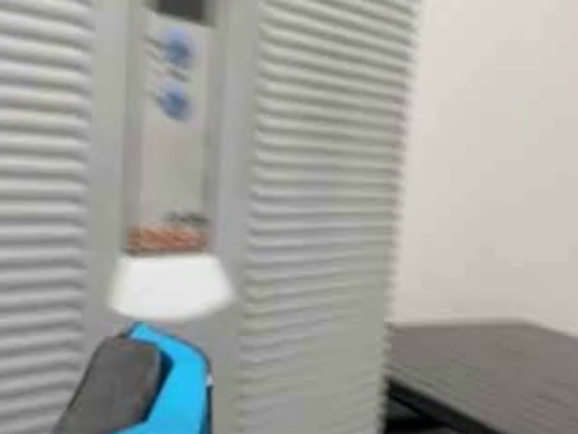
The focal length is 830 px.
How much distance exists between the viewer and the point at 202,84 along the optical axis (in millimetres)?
309

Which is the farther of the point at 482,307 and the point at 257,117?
the point at 482,307

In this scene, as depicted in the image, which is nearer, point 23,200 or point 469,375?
point 23,200

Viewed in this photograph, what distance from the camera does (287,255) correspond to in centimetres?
35.0

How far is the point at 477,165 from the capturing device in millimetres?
768

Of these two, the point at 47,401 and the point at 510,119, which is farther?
the point at 510,119

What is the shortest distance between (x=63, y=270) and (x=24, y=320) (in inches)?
0.81

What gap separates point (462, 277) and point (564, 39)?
10.02 inches

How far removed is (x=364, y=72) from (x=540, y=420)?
0.675 ft

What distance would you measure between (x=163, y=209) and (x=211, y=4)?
0.08 metres

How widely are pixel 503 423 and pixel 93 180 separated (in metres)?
0.26

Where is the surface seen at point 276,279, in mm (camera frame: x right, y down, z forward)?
(-5, 26, 346)

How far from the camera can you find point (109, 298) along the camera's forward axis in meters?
0.29

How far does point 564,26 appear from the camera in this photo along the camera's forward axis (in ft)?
2.69

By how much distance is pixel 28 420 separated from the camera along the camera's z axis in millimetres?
268

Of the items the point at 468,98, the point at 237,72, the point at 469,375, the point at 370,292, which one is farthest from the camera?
the point at 468,98

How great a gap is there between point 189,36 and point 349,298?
0.15 meters

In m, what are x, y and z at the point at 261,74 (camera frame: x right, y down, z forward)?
(-0.011, -0.055, 0.328)

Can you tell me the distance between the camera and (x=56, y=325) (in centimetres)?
27.1

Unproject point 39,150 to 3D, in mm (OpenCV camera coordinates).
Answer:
(-79, -21, 262)

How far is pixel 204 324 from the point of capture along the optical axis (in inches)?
12.43

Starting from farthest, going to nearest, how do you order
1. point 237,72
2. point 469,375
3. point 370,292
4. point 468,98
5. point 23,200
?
point 468,98 → point 469,375 → point 370,292 → point 237,72 → point 23,200

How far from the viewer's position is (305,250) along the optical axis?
1.175ft
